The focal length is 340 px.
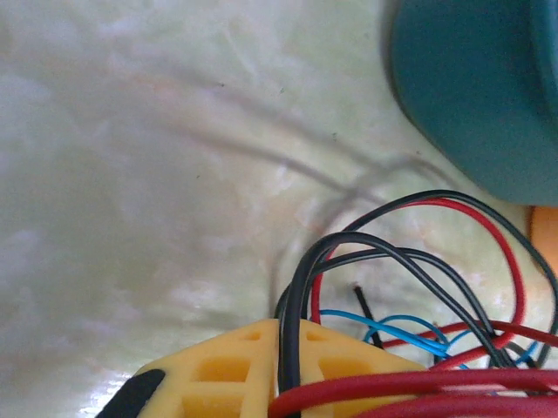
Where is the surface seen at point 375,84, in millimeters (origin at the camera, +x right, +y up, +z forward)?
(42, 54, 149)

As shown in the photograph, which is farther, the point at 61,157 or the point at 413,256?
the point at 413,256

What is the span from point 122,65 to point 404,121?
0.121m

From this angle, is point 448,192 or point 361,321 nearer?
point 361,321

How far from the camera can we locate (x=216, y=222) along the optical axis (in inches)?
4.46

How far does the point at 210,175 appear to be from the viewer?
11.1 cm

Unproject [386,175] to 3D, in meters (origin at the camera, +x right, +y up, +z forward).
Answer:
(0.049, 0.015, 0.155)

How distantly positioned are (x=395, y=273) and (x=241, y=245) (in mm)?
82

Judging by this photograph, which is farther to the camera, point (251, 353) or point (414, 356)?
point (414, 356)

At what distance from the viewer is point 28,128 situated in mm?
86

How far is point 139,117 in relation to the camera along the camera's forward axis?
0.099 metres

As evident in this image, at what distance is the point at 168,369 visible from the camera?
0.213 feet

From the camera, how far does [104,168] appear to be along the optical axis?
95 millimetres

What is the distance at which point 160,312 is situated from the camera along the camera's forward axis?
0.105 meters

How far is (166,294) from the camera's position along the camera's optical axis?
0.105 metres

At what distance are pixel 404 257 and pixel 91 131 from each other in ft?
0.374
